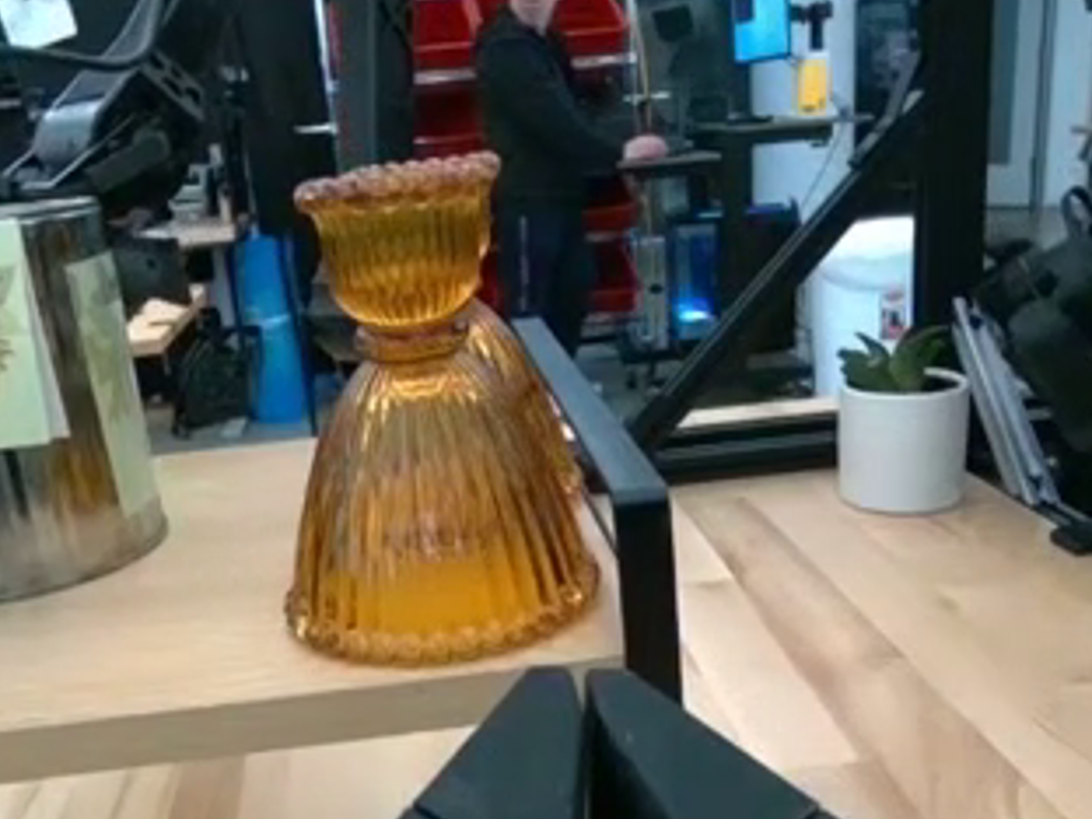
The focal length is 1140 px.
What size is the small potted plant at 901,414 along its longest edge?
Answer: It's about 0.11 m long.
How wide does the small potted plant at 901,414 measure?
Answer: I'd say 0.07 m.
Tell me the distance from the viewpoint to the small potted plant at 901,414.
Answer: It's 0.67 m away.
